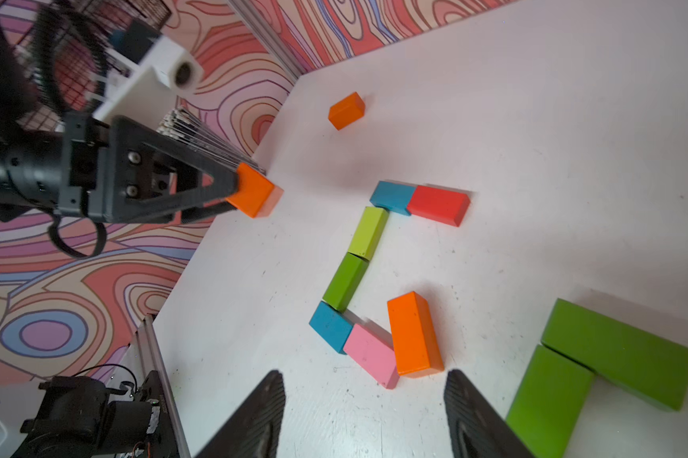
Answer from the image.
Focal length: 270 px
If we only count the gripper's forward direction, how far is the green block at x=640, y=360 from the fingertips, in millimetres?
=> Estimated 37 mm.
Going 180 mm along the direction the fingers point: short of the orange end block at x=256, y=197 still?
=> No
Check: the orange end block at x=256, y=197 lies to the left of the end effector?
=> Yes
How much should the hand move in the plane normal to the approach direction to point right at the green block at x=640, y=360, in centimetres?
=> The sideways and vertical offset from the gripper's axis to the green block at x=640, y=360 is 14.5 cm to the right and 3.3 cm down.
